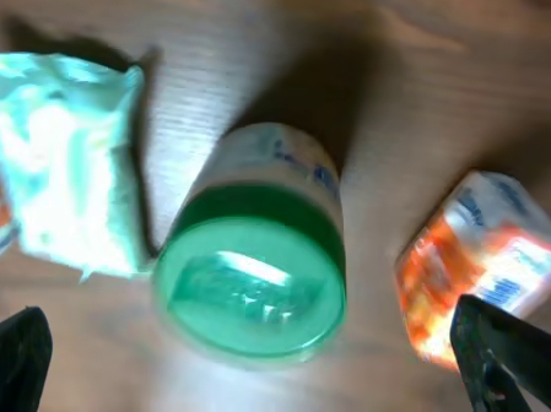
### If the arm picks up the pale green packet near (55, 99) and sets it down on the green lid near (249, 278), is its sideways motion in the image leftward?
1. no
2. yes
1

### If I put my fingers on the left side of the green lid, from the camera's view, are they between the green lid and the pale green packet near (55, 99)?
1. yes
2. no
1

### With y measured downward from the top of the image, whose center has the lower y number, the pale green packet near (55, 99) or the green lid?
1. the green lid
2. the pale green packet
2

